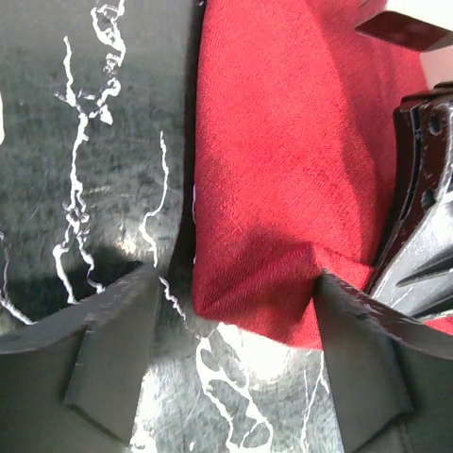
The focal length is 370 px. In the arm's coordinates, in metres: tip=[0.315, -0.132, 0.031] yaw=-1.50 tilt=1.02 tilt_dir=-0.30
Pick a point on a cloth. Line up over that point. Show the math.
Cloth: pixel (299, 92)
Spot straight below the gripper: (236, 277)
Offset right in the image ≈ 0.036 m
Offset up in the image ≈ 0.088 m
Image right, in the arm's axes = (cos(yaw), sin(yaw)) = (cos(-1.50), sin(-1.50)) = (0.071, -0.997)
Image up, in the arm's axes = (-sin(yaw), cos(yaw)) = (0.997, 0.071)
Move = offset right × image right + offset up × image up = 0.036 × (0.071, -0.997) + 0.088 × (0.997, 0.071) = (0.090, -0.030) m
Target = tip + move = (0.315, -0.132) + (0.090, -0.030) = (0.405, -0.162) m
Length of the move = √(0.090² + (-0.030)²) = 0.095 m
Lined up to begin with (within 0.02 m)? 0.095 ≥ 0.02, so no
